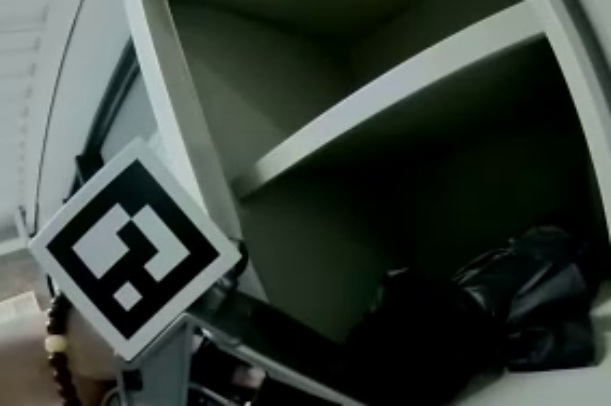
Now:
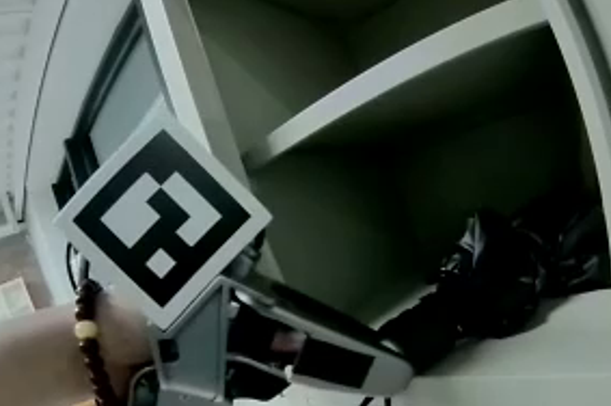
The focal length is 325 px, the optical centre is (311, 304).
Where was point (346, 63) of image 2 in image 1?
[343, 83]
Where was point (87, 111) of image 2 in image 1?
[97, 128]
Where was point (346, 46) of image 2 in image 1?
[346, 65]
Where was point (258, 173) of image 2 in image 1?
[247, 200]
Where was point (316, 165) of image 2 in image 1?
[311, 190]
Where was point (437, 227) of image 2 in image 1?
[440, 255]
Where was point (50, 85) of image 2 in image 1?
[62, 102]
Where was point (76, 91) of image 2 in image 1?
[87, 108]
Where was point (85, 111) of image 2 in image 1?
[95, 128]
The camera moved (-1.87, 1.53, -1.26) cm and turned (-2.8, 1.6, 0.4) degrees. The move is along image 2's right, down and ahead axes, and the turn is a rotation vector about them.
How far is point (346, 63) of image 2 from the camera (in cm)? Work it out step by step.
In image 1: (343, 83)
Lens distortion: too large to triangulate
Depth ≈ 49.3 cm
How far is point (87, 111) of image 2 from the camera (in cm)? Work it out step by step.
In image 1: (97, 128)
Lens distortion: too large to triangulate
Depth ≈ 200.2 cm
